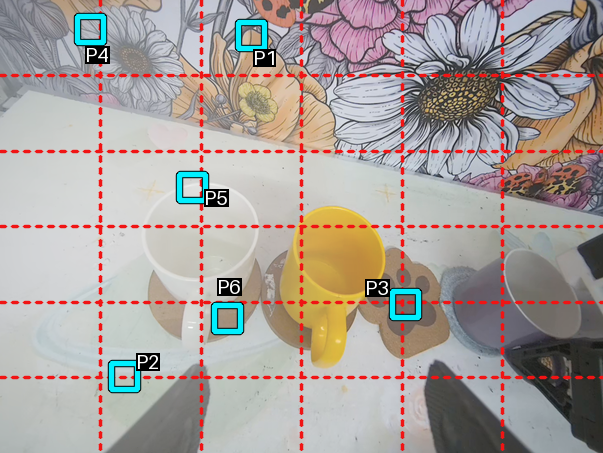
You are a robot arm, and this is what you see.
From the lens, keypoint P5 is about 23 centimeters away.
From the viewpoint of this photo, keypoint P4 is 37 centimeters away.
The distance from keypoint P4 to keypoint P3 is 51 centimeters.
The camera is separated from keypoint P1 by 35 centimeters.
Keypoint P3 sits 33 centimeters from the camera.
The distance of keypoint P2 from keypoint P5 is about 17 centimeters.
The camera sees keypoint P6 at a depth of 29 centimeters.
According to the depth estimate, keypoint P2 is 26 centimeters from the camera.
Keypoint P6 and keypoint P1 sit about 32 centimeters from each other.
